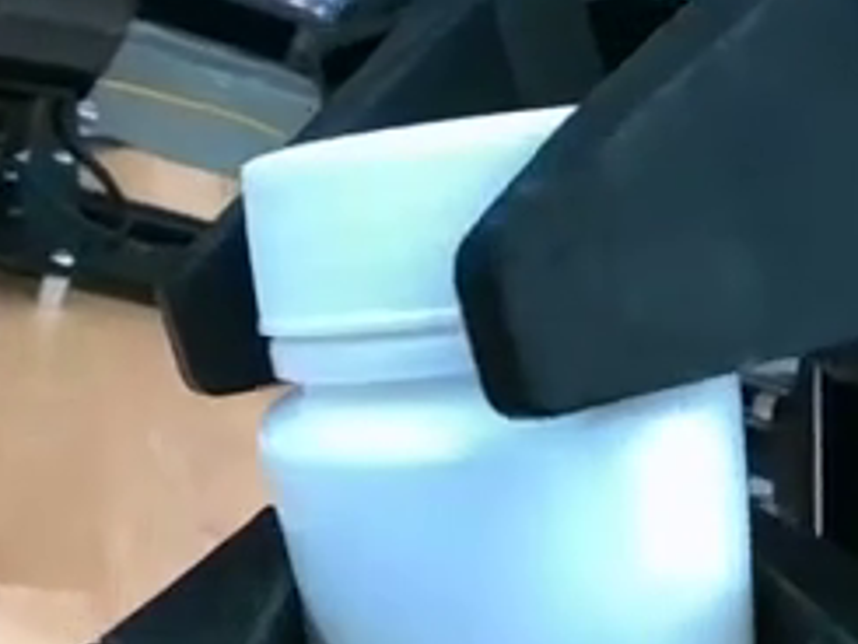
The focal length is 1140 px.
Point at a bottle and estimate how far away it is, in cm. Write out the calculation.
Location: (520, 547)
Endpoints: (297, 568), (748, 536)
Size in the image = √((748 - 297)² + (568 - 536)²) = 452 px
Actual size ≈ 3.4 cm
Depth = focal length · actual size / size in the image = 1140 · 3.4 / 452 = 8.6 cm
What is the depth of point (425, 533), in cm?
8.0
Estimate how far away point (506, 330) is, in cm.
7.2
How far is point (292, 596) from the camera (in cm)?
8.9
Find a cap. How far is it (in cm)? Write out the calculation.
Location: (362, 204)
Endpoints: (402, 126), (428, 327)
Size in the image = √((428 - 402)² + (327 - 126)²) = 203 px
Actual size ≈ 1.4 cm
Depth = focal length · actual size / size in the image = 1140 · 1.4 / 203 = 7.9 cm
